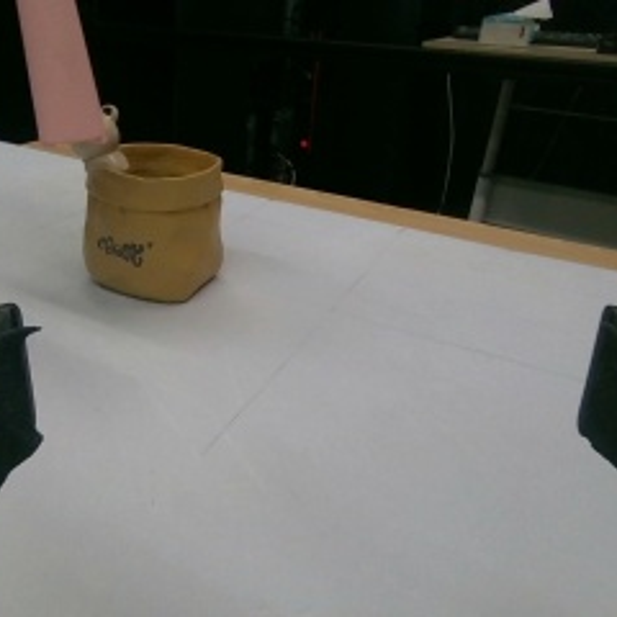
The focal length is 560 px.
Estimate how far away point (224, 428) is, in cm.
23.9
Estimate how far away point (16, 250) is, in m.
0.388
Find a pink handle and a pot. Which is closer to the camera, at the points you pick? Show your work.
Pink handle: at (60, 70), depth ≈ 24.4 cm
Pot: at (152, 222), depth ≈ 30.2 cm
Depths: 24.4 < 30.2
Closer: pink handle
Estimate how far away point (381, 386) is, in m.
0.264
